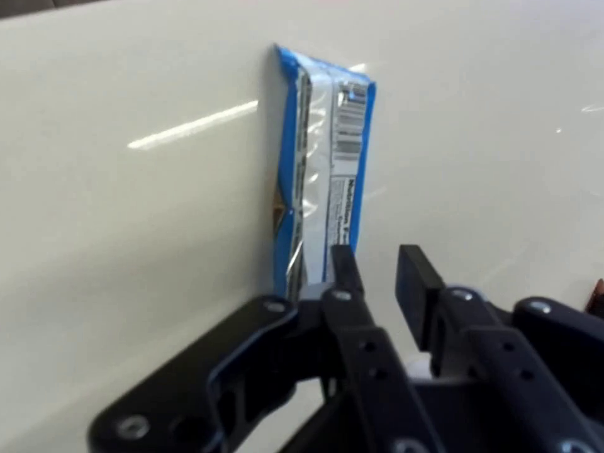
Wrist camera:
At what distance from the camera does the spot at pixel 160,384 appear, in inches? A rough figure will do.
4
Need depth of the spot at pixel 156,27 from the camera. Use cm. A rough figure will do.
16
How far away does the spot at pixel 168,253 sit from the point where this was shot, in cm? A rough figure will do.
18
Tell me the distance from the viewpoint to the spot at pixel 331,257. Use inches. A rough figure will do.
6
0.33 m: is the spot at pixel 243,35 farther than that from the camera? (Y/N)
N.
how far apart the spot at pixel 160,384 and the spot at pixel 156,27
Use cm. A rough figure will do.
13
